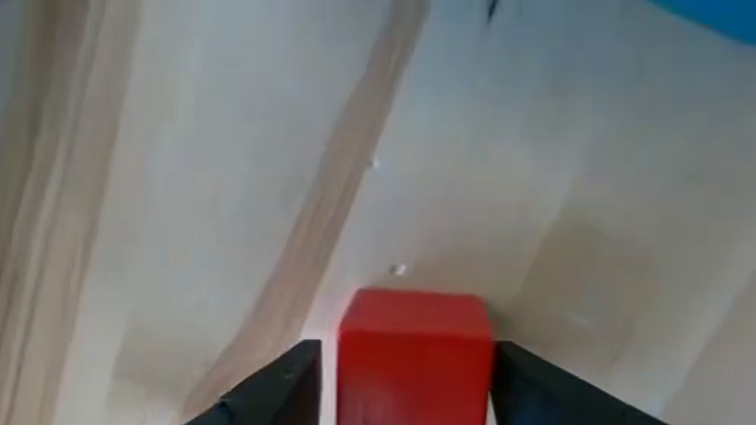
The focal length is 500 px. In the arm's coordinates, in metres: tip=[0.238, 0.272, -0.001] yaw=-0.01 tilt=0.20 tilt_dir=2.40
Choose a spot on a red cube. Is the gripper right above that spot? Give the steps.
Red cube: pixel (413, 381)
Where the gripper would land: (414, 365)
Offset right in the image ≈ 0.001 m
Offset up in the image ≈ 0.004 m
Image right, in the arm's axes = (cos(yaw), sin(yaw)) = (cos(-0.01), sin(-0.01)) = (1.000, -0.010)
Image up, in the arm's axes = (-sin(yaw), cos(yaw)) = (0.010, 1.000)
Move = offset right · image right + offset up · image up = 0.001 · (1.000, -0.010) + 0.004 · (0.010, 1.000) = (0.001, 0.004) m
Goal = tip + move = (0.238, 0.272) + (0.001, 0.004) = (0.239, 0.276) m
Length of the move = √(0.001² + 0.004²) = 0.004 m
Lined up (within 0.02 m)? 0.004 < 0.02, so yes
